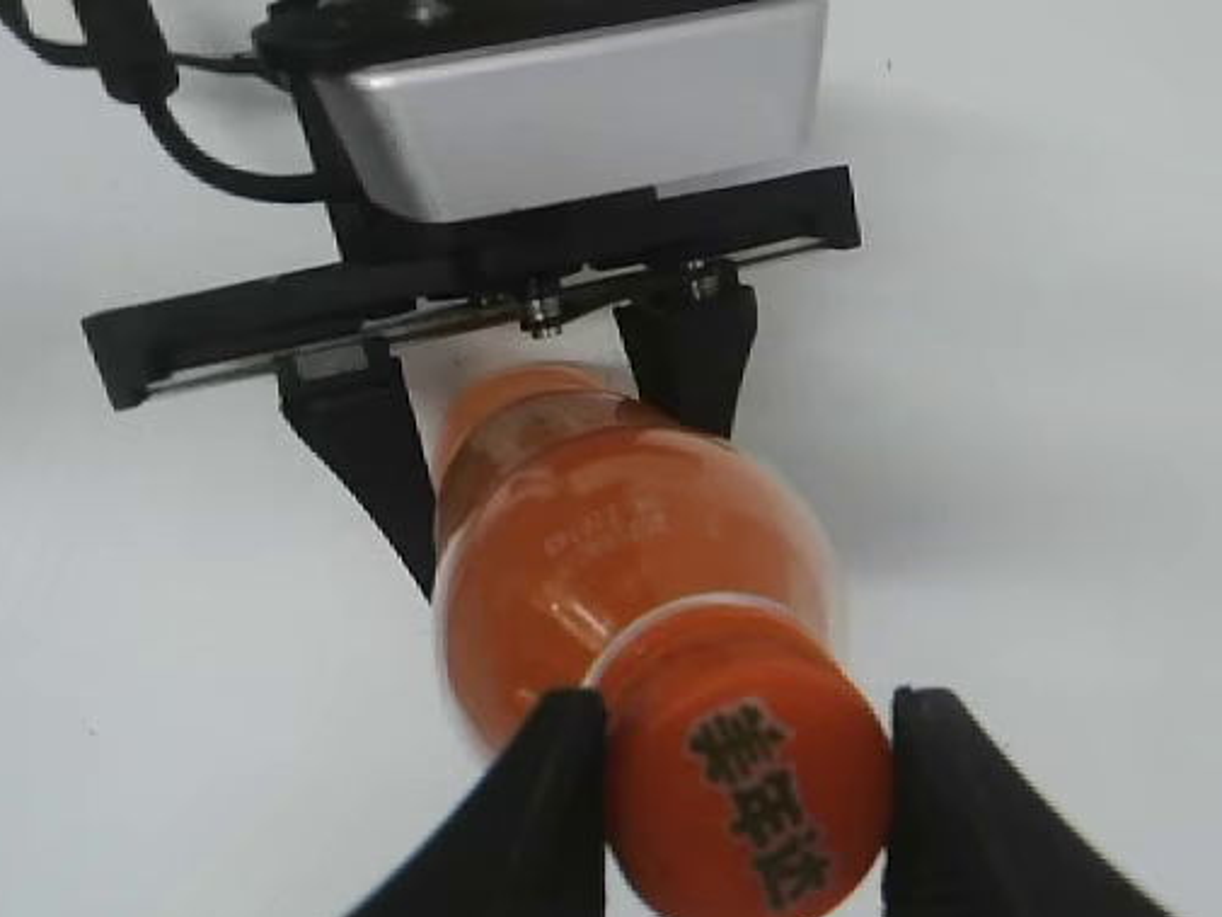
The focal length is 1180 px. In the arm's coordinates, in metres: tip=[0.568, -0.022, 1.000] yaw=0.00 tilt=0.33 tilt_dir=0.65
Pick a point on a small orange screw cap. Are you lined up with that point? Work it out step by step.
Small orange screw cap: pixel (753, 806)
Where the gripper would land: (752, 785)
Error right in the picture ~ -0.004 m
Error up in the picture ~ 0.005 m
Picture right, in the arm's axes = (cos(yaw), sin(yaw)) = (cos(0.00), sin(0.00)) = (1.000, 0.000)
Picture up, in the arm's axes = (-sin(yaw), cos(yaw)) = (0.000, 1.000)
Move = error right * picture right + error up * picture up = -0.004 * (1.000, 0.000) + 0.005 * (0.000, 1.000) = (-0.004, 0.005) m
Target = tip + move = (0.568, -0.022) + (-0.004, 0.005) = (0.564, -0.017) m
Length of the move = sqrt((-0.004)**2 + 0.005**2) = 0.006 m
Lined up (within 0.02 m)? 0.006 < 0.02, so yes
